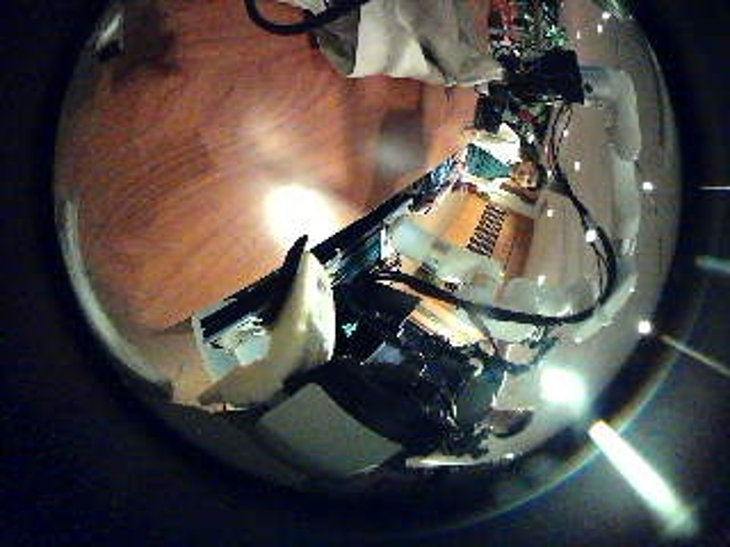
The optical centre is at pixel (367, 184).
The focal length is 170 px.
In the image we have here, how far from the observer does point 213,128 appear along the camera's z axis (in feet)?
0.30

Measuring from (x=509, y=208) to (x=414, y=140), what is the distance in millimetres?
6679

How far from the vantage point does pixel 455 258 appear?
0.36 meters

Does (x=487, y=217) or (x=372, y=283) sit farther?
(x=487, y=217)

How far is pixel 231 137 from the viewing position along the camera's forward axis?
103 mm

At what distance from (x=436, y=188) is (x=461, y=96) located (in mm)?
544

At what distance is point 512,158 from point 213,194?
1.37 m

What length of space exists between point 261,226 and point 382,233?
0.33m

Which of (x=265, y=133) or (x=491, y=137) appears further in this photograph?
(x=491, y=137)

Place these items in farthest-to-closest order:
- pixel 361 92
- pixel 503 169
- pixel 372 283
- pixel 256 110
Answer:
pixel 503 169, pixel 372 283, pixel 361 92, pixel 256 110

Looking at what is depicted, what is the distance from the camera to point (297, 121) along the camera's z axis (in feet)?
0.46

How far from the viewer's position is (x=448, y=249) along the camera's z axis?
385 mm

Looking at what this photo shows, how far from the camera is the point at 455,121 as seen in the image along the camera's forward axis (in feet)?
1.39

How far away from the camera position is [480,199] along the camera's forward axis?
17.532 ft

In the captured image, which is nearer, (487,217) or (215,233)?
(215,233)

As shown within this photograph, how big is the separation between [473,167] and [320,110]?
4.052ft

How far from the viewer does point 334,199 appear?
20.5 centimetres

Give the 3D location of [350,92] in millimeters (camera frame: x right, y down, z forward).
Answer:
(-18, -96, 166)

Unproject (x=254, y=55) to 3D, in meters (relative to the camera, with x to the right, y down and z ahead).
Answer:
(-0.082, -0.094, 0.091)

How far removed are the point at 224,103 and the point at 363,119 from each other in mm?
142

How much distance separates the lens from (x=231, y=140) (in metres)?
0.10

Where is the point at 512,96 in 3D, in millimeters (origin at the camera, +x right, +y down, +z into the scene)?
(259, -157, 227)

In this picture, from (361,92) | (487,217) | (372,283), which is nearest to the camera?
(361,92)
